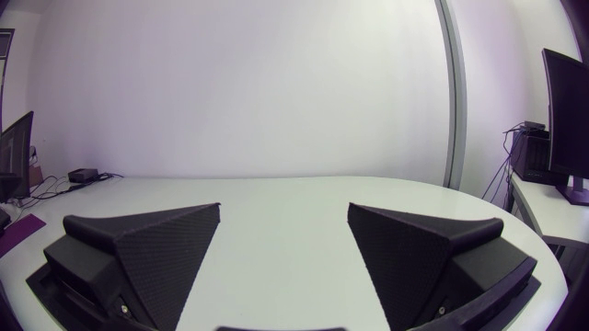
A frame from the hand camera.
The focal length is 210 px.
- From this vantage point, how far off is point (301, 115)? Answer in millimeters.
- About 757 mm.
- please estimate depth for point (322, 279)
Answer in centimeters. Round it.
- 28 cm.
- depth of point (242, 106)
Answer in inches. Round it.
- Approximately 30 in.
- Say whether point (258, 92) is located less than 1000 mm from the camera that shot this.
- Yes
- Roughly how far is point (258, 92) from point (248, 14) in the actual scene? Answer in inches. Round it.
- The distance is about 13 in.
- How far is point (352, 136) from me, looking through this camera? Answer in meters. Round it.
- I'd say 0.77 m.
